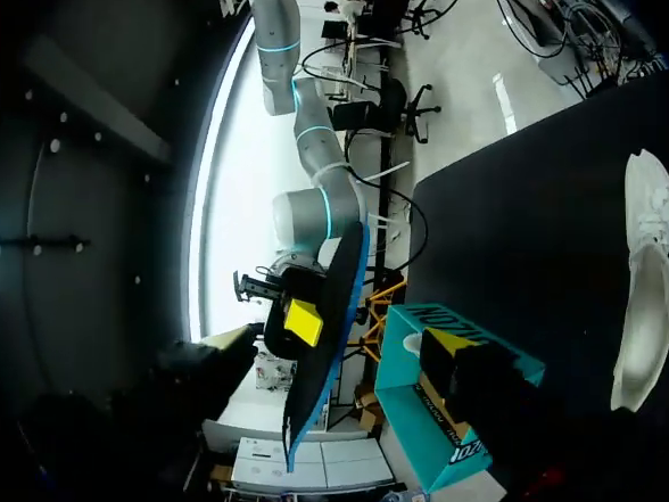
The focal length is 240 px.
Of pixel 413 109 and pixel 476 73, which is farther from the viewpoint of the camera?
pixel 413 109

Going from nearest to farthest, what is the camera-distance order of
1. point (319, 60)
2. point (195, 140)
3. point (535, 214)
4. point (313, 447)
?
point (535, 214), point (313, 447), point (195, 140), point (319, 60)

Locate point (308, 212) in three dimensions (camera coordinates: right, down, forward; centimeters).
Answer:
(-4.4, -6.7, 40.7)

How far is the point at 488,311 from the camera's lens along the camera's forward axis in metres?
0.42

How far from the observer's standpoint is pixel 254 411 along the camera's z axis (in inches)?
111.95

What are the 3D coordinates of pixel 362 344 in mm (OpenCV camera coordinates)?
(318, 1067, 2585)

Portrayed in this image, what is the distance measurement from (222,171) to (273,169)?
74.3 cm

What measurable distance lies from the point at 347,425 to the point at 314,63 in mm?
5387

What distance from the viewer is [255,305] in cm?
301.4

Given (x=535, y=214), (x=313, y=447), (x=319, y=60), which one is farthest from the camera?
(x=319, y=60)

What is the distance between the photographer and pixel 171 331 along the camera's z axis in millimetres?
2749

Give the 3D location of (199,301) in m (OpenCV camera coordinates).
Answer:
(-1.825, 0.685, 2.834)

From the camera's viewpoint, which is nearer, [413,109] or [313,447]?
[413,109]

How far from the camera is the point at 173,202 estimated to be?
8.672ft

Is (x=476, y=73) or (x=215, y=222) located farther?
(x=215, y=222)

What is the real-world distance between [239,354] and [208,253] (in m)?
3.31

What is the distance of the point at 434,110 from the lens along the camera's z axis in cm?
185.0

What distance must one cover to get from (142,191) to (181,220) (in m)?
0.73

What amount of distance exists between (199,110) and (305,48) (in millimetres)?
1852

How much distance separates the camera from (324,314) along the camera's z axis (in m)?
0.17

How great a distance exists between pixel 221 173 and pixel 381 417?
3807 millimetres

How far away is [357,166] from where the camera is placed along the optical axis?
315.1 cm

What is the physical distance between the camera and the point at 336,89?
2892 millimetres
